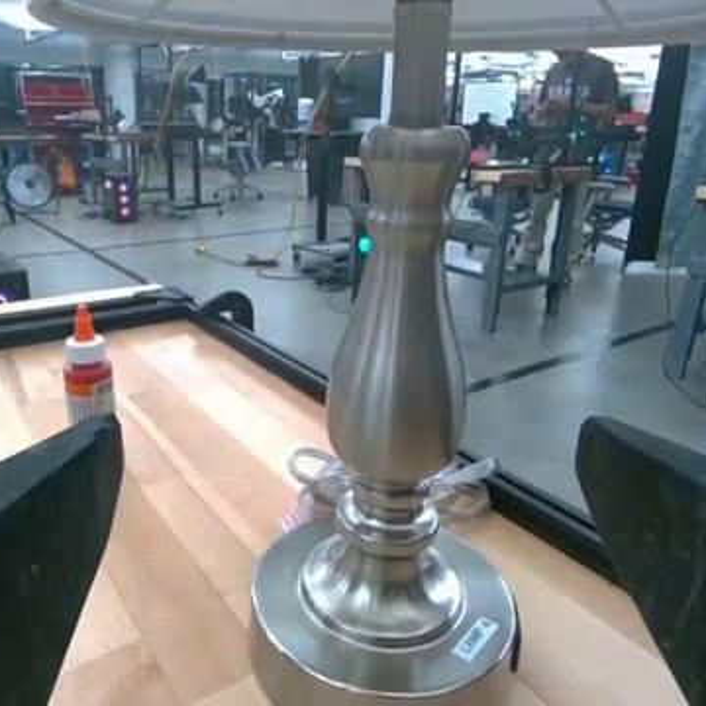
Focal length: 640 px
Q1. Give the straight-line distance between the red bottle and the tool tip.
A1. 37.6 cm

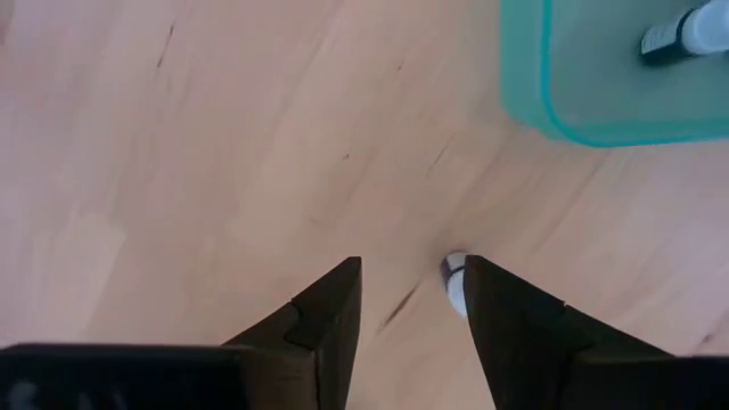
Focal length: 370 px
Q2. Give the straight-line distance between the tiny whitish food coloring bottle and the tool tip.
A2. 13.6 cm

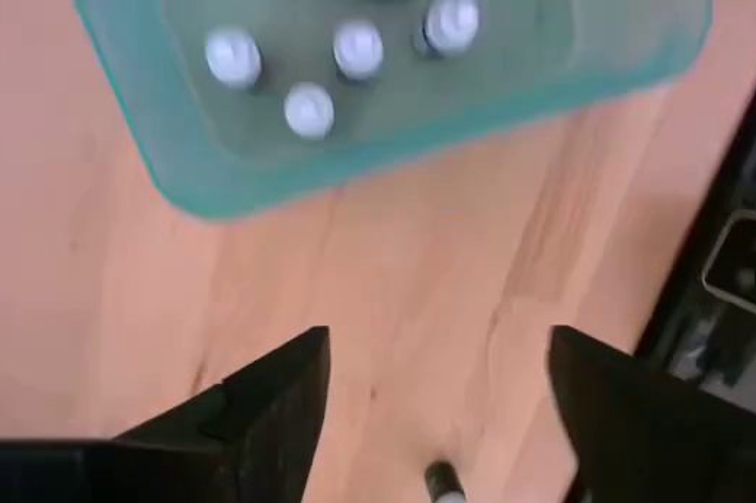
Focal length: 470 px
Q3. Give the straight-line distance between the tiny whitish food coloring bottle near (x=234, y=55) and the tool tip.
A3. 12.0 cm

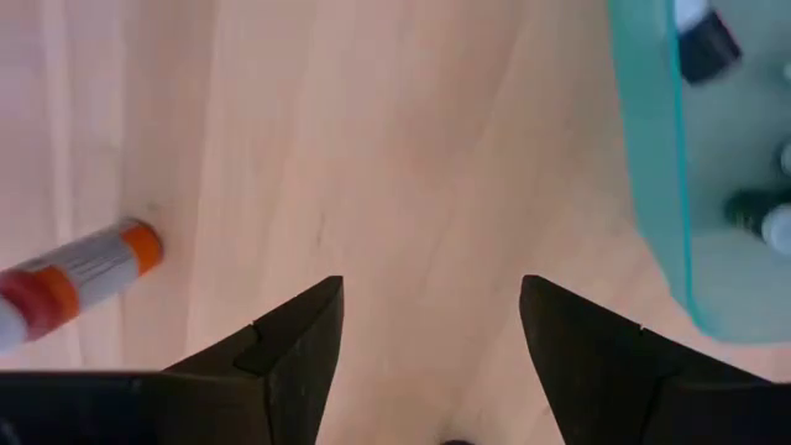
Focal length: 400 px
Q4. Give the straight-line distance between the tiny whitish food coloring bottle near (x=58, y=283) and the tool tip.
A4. 18.3 cm

